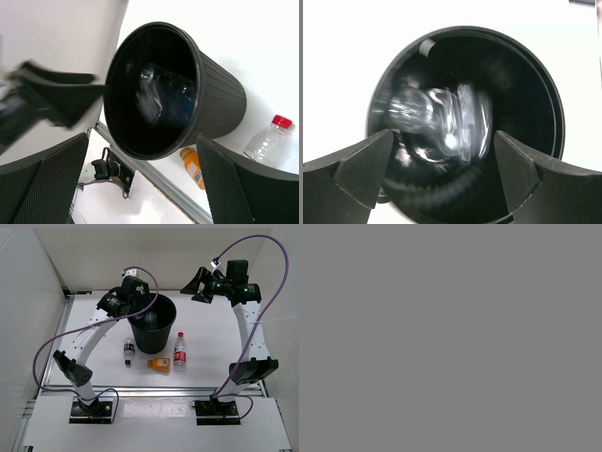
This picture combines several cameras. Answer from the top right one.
How far in front of the end effector tip, along its axis, is the bin at (x=536, y=84)? Round it. Answer: about 10cm
Which way, and how far, should the hand shift sideways to be centered on the bin at (x=536, y=84)? Round it. Answer: 12cm right
